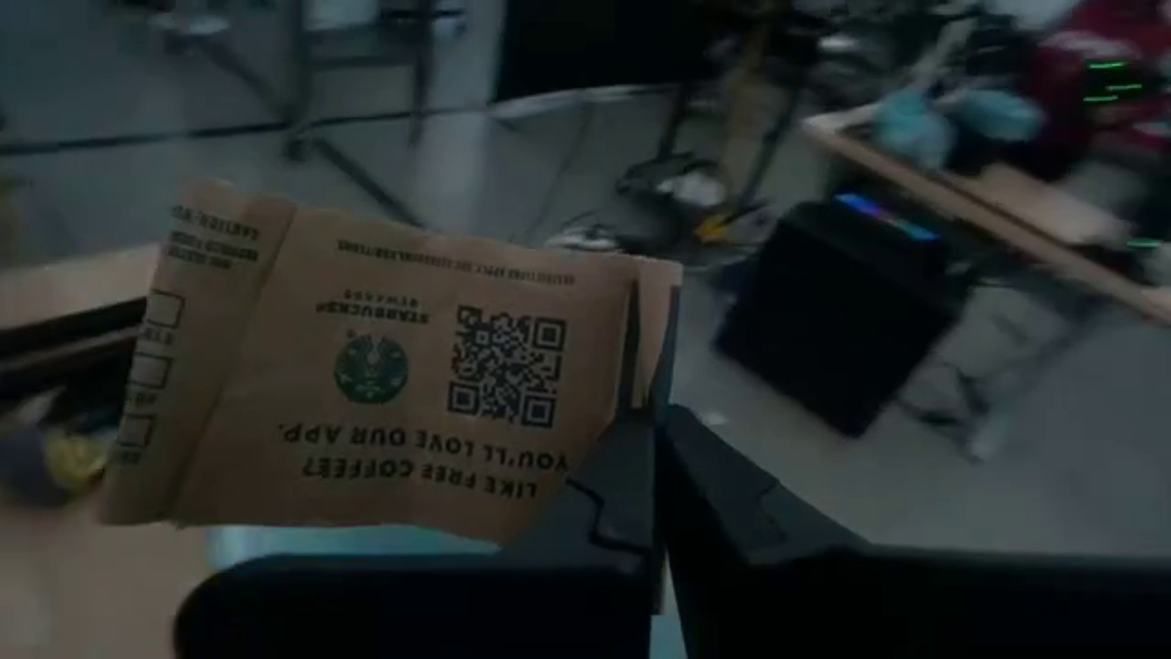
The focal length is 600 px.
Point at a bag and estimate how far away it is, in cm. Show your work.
Position in the image: (379, 357)
Edge pixels: (368, 524), (420, 230)
Size in the image = √((420 - 368)² + (524 - 230)²) = 299 px
Actual size ≈ 6.1 cm
Depth = focal length × actual size / size in the image = 600 × 6.1 / 299 = 12.2 cm
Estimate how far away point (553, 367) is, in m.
0.12
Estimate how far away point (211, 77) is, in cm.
265.0
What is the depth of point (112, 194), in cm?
187.6
